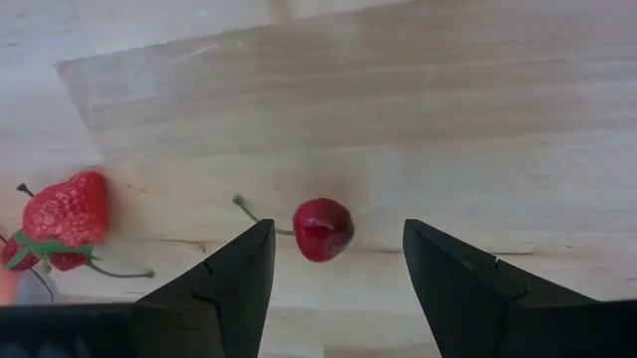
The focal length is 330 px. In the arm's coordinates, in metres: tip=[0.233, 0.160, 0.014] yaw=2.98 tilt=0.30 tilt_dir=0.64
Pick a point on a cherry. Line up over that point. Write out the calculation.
Cherry: pixel (322, 231)
Spot straight below the gripper: (355, 196)
Error right in the image ~ -0.009 m
Error up in the image ~ -0.006 m
Image right, in the arm's axes = (cos(yaw), sin(yaw)) = (cos(2.98), sin(2.98)) = (-0.987, 0.161)
Image up, in the arm's axes = (-sin(yaw), cos(yaw)) = (-0.161, -0.987)
Move = error right * image right + error up * image up = -0.009 * (-0.987, 0.161) + (-0.006) * (-0.161, -0.987) = (0.010, 0.004) m
Goal = tip + move = (0.233, 0.160) + (0.010, 0.004) = (0.243, 0.164) m
Length of the move = sqrt(0.010**2 + 0.004**2) = 0.011 m
Lined up to begin with (within 0.02 m)? 0.011 < 0.02, so yes
